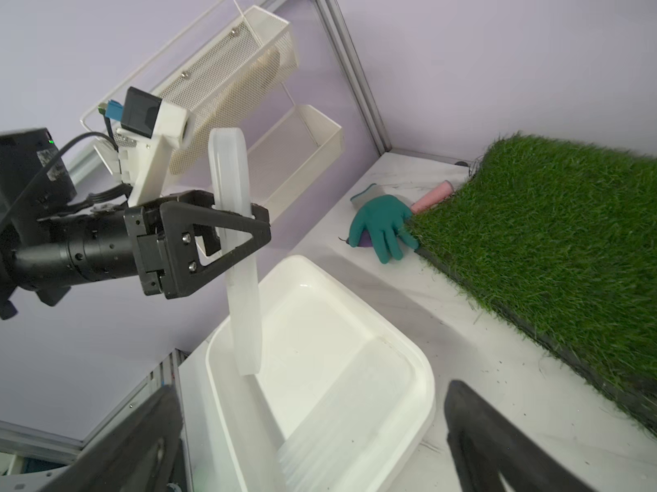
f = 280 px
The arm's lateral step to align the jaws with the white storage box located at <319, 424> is 14mm right.
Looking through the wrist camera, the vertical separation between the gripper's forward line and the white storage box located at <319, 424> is 284mm down.
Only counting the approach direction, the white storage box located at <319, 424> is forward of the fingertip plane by 166mm.
